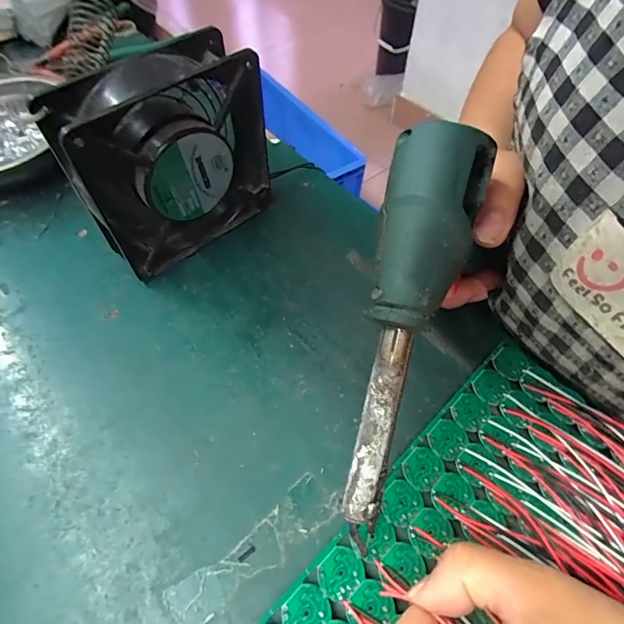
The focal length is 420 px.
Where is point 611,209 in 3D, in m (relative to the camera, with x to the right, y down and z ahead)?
(0.118, -0.040, 0.164)

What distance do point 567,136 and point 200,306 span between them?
0.22m

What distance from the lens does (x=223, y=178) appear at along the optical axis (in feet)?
0.91

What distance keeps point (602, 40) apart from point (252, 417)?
0.775 ft

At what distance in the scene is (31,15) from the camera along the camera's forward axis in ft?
1.55

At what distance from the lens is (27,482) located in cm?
22.0

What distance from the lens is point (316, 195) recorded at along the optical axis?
0.35 m

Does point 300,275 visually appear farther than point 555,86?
Yes

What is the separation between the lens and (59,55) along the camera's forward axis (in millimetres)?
453

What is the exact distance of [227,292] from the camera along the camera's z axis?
290 millimetres

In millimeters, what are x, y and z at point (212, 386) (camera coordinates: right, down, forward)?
(-60, 45, 251)

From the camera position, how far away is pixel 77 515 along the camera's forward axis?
0.21m

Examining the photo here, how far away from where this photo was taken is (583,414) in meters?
0.23

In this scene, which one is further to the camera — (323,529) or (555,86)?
(323,529)

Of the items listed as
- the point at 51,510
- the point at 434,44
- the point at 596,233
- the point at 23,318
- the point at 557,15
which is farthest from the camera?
the point at 434,44

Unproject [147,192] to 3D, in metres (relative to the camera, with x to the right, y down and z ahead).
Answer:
(-0.098, -0.071, 0.248)

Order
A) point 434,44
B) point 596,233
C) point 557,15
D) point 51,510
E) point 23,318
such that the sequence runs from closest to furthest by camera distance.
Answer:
point 596,233, point 557,15, point 51,510, point 23,318, point 434,44

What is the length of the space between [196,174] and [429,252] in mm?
165

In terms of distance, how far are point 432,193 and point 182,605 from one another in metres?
0.21

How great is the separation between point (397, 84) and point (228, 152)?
198.3 centimetres

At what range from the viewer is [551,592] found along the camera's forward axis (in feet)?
0.47

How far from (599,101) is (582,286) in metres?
0.07

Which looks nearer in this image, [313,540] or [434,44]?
[313,540]
